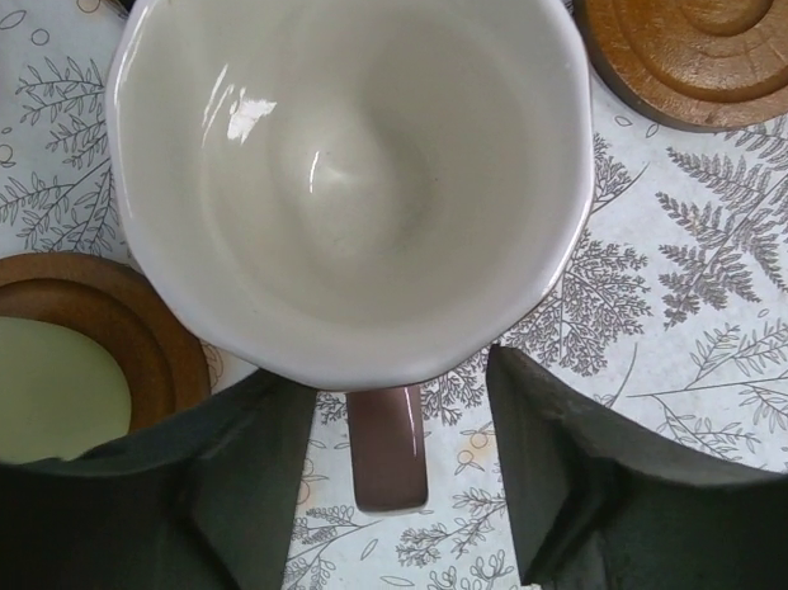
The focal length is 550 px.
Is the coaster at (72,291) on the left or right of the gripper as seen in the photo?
Left

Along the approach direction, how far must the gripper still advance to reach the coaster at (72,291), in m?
0.046 m

